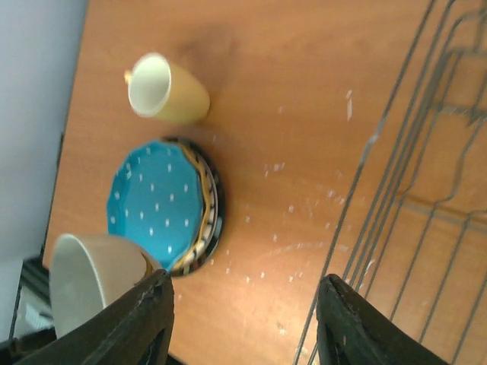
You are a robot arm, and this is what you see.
What's the spacing between the jaw tips and the striped plate near (217, 220)? 330 millimetres.
how far left-right is the teal dotted plate near (156, 206) relative to the hand Left by 137 millimetres.
Along the gripper's forward direction, how far do the fingertips have left to the teal dotted plate near (156, 206)? 309 millimetres.
